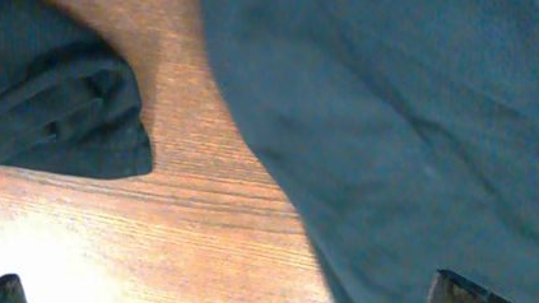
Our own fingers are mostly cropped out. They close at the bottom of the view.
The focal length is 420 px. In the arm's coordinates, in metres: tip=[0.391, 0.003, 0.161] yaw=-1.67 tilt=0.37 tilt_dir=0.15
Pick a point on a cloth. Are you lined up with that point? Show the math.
Cloth: pixel (421, 38)
Spot straight below the gripper: (255, 176)
Error right in the picture ≈ 0.097 m
Error up in the picture ≈ 0.085 m
Picture right, in the arm's axes = (cos(yaw), sin(yaw)) = (cos(-1.67), sin(-1.67)) = (-0.099, -0.995)
Picture up, in the arm's axes = (-sin(yaw), cos(yaw)) = (0.995, -0.099)
Move = error right · picture right + error up · picture up = 0.097 · (-0.099, -0.995) + 0.085 · (0.995, -0.099) = (0.075, -0.105) m
Target = tip + move = (0.391, 0.003) + (0.075, -0.105) = (0.466, -0.102) m
Length of the move = √(0.075² + (-0.105)²) = 0.129 m
Lined up (within 0.02 m)? 0.129 ≥ 0.02, so no
